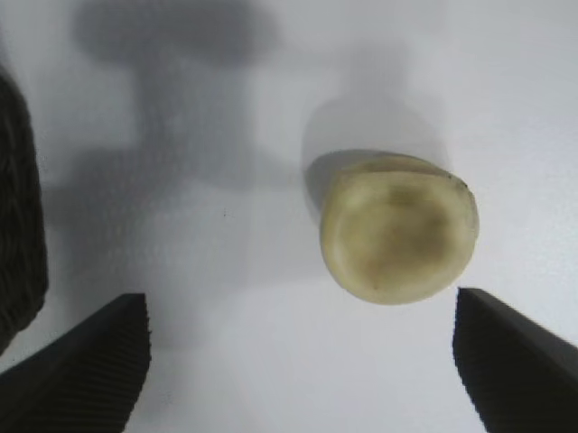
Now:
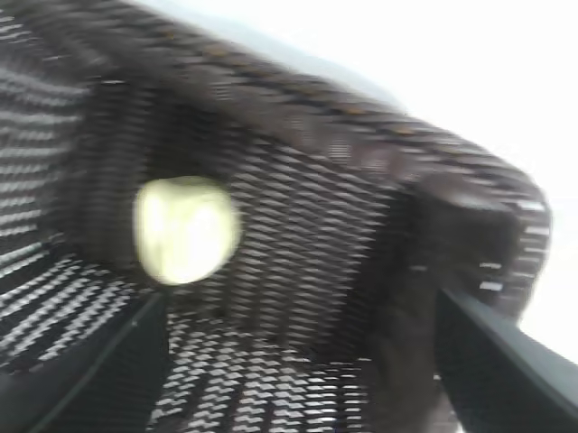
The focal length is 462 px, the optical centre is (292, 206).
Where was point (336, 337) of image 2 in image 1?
out of view
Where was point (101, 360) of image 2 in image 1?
on the gripper
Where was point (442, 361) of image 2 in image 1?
on the gripper
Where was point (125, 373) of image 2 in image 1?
on the gripper
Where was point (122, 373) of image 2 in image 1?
on the gripper
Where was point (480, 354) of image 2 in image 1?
on the gripper
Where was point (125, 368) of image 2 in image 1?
on the gripper
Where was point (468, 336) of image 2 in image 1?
on the gripper
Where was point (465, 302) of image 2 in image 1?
on the gripper
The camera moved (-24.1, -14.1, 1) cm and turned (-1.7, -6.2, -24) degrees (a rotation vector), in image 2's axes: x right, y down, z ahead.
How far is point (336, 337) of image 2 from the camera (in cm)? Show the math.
In image 1: out of view, so can't triangulate
Depth by eye ≈ 29.4 cm
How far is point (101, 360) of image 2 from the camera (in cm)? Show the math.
In image 1: it moves with the camera, so can't triangulate
Depth by eye ≈ 8.5 cm
